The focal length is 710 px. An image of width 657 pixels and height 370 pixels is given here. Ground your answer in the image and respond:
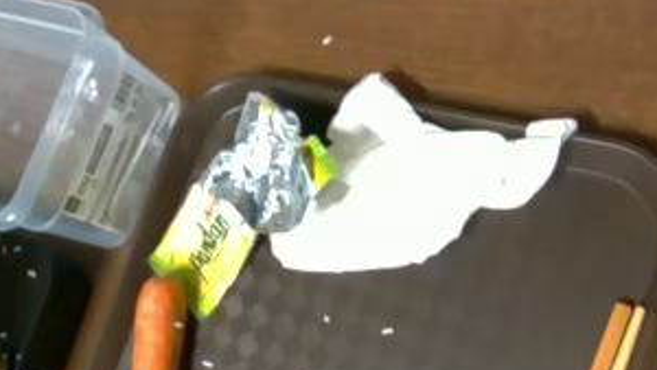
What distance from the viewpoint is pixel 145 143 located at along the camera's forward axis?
1.454ft

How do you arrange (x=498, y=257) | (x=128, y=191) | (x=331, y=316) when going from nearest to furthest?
(x=498, y=257)
(x=331, y=316)
(x=128, y=191)

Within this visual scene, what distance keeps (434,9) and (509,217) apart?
0.13m

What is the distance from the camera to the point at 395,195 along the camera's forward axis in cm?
37.0

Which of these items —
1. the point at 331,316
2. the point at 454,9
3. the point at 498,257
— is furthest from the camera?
the point at 454,9

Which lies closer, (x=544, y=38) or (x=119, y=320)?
(x=544, y=38)

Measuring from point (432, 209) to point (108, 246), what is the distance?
8.46 inches

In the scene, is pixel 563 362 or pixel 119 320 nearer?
pixel 563 362

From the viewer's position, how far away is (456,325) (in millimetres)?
349

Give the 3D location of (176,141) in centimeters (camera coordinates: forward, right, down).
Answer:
(45.4, -9.6, -2.7)

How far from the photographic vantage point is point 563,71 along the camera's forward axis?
371 mm

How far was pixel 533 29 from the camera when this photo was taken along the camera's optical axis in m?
0.39

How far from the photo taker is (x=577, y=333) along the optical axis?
0.32 metres

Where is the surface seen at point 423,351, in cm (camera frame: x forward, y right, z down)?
(35.1, 4.8, 8.4)

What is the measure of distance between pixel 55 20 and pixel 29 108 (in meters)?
0.12

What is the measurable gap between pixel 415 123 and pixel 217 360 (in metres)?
0.17

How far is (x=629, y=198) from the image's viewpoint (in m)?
0.33

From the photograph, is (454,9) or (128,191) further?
(128,191)

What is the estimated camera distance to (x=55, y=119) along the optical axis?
0.38m

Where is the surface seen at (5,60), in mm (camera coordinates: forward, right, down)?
(560, -250, -96)

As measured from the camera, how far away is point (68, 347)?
44.4cm

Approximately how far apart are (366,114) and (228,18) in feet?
0.49

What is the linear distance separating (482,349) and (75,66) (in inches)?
10.07
